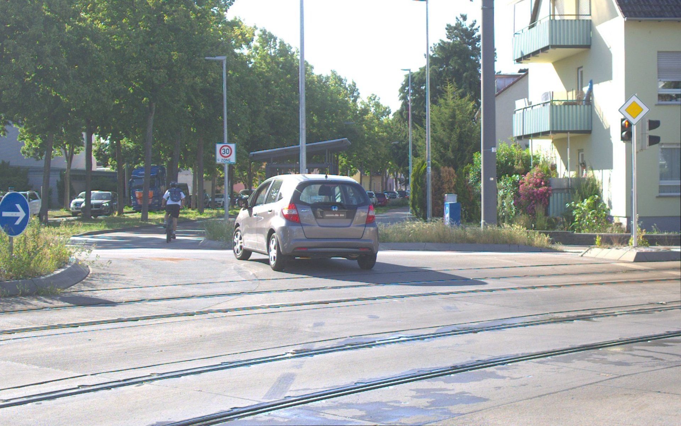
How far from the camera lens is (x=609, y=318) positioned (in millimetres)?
13101

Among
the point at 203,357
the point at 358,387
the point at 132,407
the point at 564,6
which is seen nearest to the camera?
the point at 132,407

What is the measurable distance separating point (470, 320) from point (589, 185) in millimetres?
27213

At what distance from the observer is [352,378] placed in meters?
9.35

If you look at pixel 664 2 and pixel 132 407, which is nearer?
pixel 132 407

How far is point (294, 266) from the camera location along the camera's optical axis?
18.7 m

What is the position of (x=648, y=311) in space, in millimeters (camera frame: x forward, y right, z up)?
(13955, 3560, -1172)

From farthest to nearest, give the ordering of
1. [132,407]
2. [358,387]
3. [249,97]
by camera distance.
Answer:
[249,97] → [358,387] → [132,407]

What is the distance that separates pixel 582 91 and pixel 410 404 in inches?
1269

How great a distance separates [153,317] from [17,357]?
3.19 m

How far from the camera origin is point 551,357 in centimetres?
1056

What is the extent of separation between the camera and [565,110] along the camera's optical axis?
129ft

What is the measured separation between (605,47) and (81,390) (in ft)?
107

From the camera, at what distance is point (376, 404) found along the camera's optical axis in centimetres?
836

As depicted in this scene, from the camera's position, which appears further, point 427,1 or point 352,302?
point 427,1

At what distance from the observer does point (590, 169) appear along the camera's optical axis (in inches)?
1620

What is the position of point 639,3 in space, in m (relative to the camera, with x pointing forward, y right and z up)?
(36.21, 8.98, 6.08)

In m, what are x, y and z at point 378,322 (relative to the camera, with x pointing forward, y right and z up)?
(12.81, 0.42, -1.19)

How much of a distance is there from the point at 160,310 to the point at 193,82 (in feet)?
125

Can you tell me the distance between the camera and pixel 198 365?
9951 millimetres

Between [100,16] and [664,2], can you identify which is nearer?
[664,2]

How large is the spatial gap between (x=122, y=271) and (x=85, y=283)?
182cm

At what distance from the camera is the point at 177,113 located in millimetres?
56679
